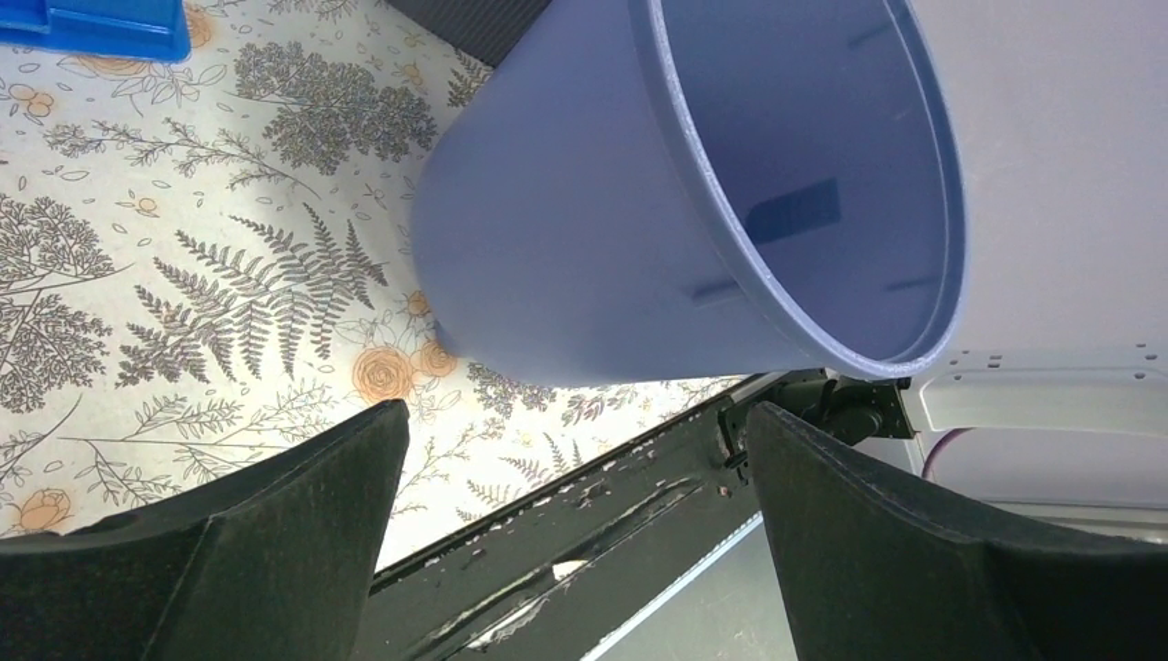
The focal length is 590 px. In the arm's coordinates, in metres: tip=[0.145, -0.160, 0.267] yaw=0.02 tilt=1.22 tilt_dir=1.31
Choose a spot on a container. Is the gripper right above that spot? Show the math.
Container: at (115, 37)
Where the gripper would land: (318, 454)
Error right in the image ≈ -0.131 m
Error up in the image ≈ 0.212 m
Image right, in the arm's axes = (cos(yaw), sin(yaw)) = (cos(0.02), sin(0.02)) = (1.000, 0.020)
Image up, in the arm's axes = (-sin(yaw), cos(yaw)) = (-0.020, 1.000)
Move = error right · image right + error up · image up = -0.131 · (1.000, 0.020) + 0.212 · (-0.020, 1.000) = (-0.135, 0.209) m
Goal = tip + move = (0.145, -0.160) + (-0.135, 0.209) = (0.010, 0.049) m
Length of the move = √((-0.135)² + 0.209²) = 0.249 m
Lined up (within 0.02 m)? 0.249 ≥ 0.02, so no
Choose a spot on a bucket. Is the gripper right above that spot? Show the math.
Bucket: at (687, 219)
Where the gripper would land: (318, 454)
Error right in the image ≈ 0.044 m
Error up in the image ≈ 0.066 m
Image right, in the arm's axes = (cos(yaw), sin(yaw)) = (cos(0.02), sin(0.02)) = (1.000, 0.020)
Image up, in the arm's axes = (-sin(yaw), cos(yaw)) = (-0.020, 1.000)
Move = error right · image right + error up · image up = 0.044 · (1.000, 0.020) + 0.066 · (-0.020, 1.000) = (0.043, 0.067) m
Goal = tip + move = (0.145, -0.160) + (0.043, 0.067) = (0.188, -0.093) m
Length of the move = √(0.043² + 0.067²) = 0.080 m
Lined up (within 0.02 m)? 0.080 ≥ 0.02, so no
